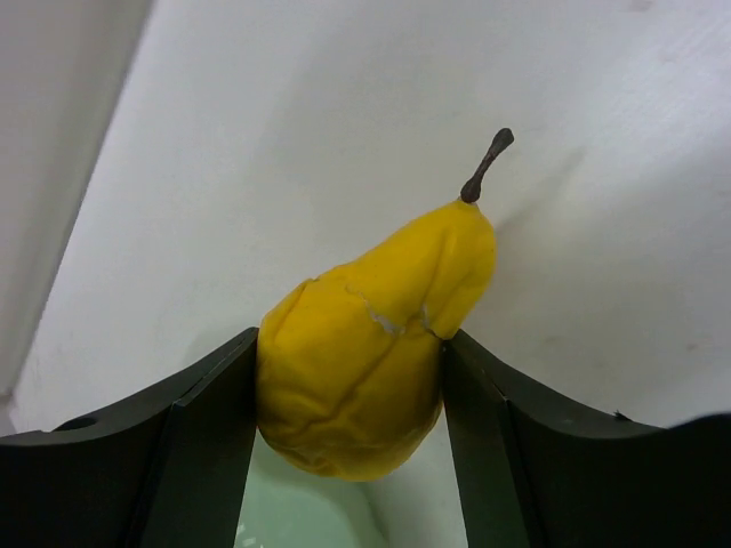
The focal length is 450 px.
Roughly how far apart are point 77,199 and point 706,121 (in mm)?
452

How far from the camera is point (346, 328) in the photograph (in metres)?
0.11

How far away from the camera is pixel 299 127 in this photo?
0.25 metres

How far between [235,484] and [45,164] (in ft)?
1.16

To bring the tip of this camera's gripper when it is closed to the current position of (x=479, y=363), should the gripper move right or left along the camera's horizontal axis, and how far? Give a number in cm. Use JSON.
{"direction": "right", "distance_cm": 3.1}

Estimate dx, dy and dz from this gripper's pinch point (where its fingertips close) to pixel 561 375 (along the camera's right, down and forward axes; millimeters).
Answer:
(89, 23, 44)

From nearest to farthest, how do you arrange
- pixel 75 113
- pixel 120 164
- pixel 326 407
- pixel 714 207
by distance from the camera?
pixel 326 407 < pixel 714 207 < pixel 75 113 < pixel 120 164

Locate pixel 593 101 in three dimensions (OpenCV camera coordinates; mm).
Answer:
(84, -66, 166)

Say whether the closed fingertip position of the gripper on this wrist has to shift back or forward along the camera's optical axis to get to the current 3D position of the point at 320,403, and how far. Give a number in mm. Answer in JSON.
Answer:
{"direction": "back", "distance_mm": 40}

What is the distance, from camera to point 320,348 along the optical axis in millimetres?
110

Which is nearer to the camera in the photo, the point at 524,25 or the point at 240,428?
the point at 240,428

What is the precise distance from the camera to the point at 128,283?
0.39 m

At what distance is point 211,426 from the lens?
0.327 feet

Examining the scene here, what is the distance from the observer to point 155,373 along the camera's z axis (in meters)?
0.39

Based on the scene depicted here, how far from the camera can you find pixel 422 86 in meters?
0.20

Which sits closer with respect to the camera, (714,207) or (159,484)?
(159,484)

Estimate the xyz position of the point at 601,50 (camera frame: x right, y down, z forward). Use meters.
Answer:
(0.085, -0.083, 0.162)

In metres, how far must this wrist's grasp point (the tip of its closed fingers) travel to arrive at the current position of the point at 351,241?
0.10

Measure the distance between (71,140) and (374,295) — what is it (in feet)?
1.15

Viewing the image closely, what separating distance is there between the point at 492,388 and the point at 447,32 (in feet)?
0.54

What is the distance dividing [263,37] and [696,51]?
8.11 inches

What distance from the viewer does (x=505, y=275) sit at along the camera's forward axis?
19.9cm

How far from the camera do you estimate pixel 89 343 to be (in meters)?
0.46

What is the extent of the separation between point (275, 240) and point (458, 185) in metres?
0.12

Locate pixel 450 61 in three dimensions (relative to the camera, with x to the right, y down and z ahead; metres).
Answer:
(0.036, -0.094, 0.193)

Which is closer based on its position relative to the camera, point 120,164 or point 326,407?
point 326,407

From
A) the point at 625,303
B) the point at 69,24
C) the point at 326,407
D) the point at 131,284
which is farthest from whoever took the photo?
the point at 131,284
